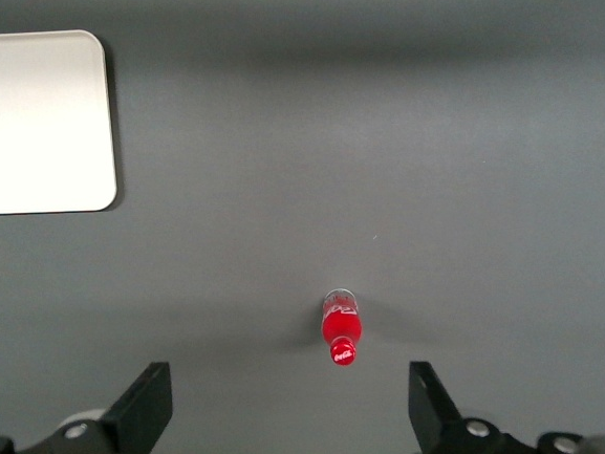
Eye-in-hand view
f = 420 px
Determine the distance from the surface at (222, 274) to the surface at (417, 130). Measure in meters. Approximately 0.360 meters.
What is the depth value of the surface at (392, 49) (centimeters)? Approximately 58.8 centimeters.
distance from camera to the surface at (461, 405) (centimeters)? Approximately 67.1 centimeters.
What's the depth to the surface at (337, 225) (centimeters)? Approximately 62.2 centimeters.
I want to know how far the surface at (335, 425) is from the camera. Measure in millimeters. Approximately 662 millimeters.
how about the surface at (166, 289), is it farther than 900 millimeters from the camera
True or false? False.
